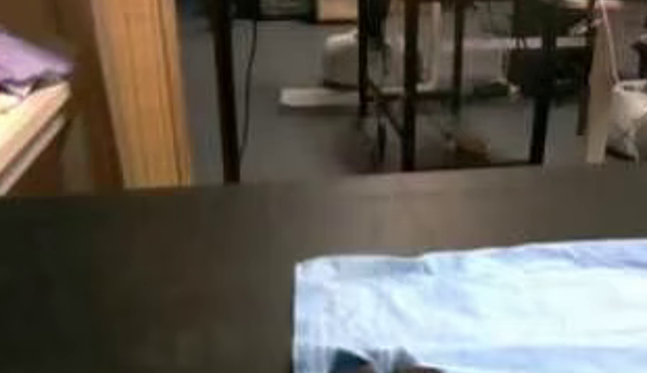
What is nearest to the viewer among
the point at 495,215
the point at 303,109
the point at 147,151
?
the point at 495,215

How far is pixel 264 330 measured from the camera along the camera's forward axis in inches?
15.38

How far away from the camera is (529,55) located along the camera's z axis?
398.8 cm

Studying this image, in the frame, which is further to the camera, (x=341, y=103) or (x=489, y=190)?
(x=341, y=103)

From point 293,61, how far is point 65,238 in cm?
428.5

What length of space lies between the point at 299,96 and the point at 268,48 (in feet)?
4.56

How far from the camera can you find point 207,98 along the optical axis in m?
3.89

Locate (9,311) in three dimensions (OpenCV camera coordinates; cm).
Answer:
(-18.8, 7.5, 41.7)

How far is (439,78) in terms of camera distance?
390.8 centimetres

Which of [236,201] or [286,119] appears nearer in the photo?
[236,201]

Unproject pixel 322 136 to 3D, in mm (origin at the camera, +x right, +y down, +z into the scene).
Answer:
(0, -232, 3246)

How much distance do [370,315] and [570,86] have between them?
3.82m

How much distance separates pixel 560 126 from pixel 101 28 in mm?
2859

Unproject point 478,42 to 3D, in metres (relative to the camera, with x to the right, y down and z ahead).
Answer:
(0.916, -0.840, 4.015)

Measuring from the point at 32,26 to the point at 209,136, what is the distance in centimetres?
181.4

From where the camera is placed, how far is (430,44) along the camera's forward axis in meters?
3.94

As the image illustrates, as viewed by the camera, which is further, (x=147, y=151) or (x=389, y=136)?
(x=389, y=136)

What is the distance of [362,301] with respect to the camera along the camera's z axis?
15.98 inches

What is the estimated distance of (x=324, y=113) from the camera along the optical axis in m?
3.61

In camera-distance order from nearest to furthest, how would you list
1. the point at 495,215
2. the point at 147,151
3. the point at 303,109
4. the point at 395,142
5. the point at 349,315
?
1. the point at 349,315
2. the point at 495,215
3. the point at 147,151
4. the point at 395,142
5. the point at 303,109

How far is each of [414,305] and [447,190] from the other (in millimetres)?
185

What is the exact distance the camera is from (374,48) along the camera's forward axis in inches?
156.12

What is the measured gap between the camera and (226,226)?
515 millimetres
